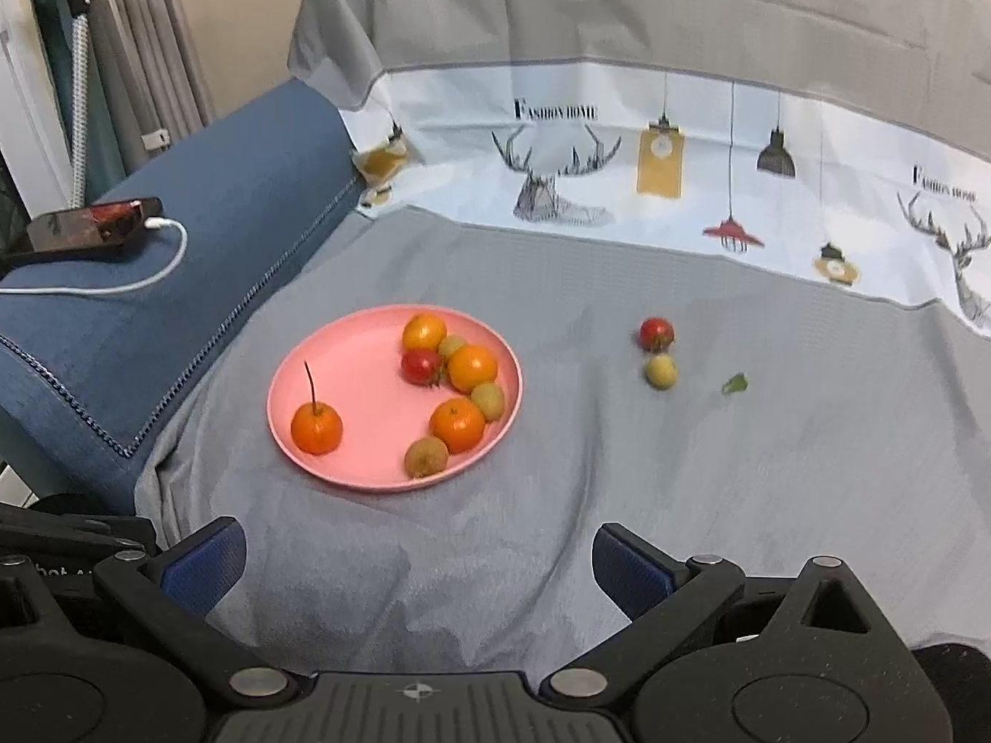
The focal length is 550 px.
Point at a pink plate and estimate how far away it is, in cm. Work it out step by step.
Pixel: (353, 375)
Opposite edges: (269, 423), (521, 373)
Apparent size = sqrt((521 - 269)^2 + (423 - 373)^2) = 257 px
Real size: about 19.7 cm
Distance = focal length * real size / apparent size = 550 * 19.7 / 257 = 42.2 cm
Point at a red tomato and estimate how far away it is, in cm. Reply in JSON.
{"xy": [656, 333], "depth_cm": 43.6}
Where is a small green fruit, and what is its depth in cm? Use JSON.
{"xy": [660, 371], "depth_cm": 40.9}
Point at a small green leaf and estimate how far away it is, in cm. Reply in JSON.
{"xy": [734, 383], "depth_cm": 40.6}
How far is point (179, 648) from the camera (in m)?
0.06
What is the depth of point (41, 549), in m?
0.10
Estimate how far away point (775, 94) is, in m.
0.52
